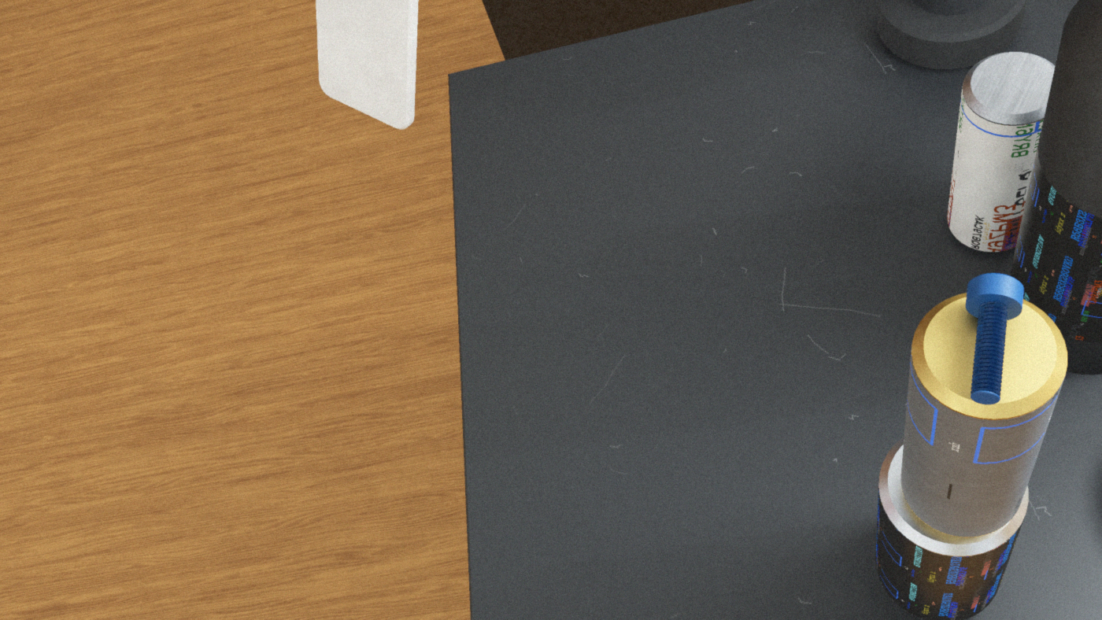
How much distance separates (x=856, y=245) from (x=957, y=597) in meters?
0.259

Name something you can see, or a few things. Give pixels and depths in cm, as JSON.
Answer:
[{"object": "can", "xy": [996, 148], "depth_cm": 60.6}]

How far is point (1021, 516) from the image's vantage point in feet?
1.611

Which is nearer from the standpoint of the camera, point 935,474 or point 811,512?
point 935,474

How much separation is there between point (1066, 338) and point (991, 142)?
120mm

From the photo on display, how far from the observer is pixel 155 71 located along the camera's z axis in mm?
2163

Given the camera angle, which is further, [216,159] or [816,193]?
[216,159]

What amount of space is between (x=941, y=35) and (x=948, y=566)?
40.7cm

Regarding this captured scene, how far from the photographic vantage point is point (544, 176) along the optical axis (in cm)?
81.7

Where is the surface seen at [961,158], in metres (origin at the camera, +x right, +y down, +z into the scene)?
(0.243, -0.090, 0.639)

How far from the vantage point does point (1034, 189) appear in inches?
21.98

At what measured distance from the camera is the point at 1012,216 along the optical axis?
657 millimetres

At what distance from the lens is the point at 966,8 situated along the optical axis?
75.1 centimetres

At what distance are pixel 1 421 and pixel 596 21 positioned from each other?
48.15 inches

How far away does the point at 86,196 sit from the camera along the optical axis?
2022mm

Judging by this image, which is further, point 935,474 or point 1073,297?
point 1073,297

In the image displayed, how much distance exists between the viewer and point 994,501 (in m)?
0.449

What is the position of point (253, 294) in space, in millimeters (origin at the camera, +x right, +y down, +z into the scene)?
(-495, -26, 1800)
